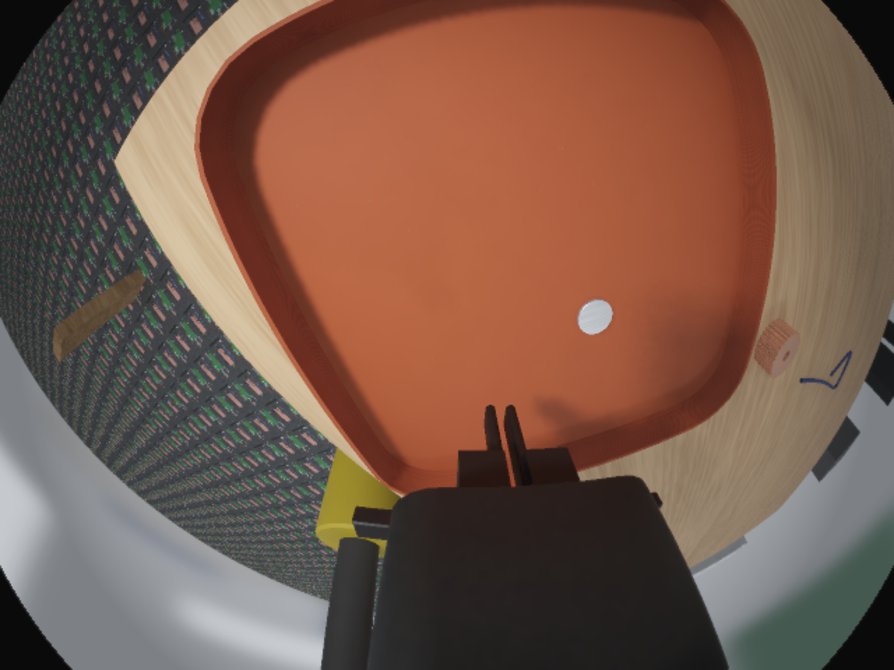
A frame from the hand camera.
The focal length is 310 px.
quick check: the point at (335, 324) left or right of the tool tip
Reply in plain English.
Going by the photo, left.

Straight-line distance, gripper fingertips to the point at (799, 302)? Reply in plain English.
Around 0.283 m, I'd say.

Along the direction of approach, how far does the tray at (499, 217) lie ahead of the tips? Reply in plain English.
About 0.030 m.

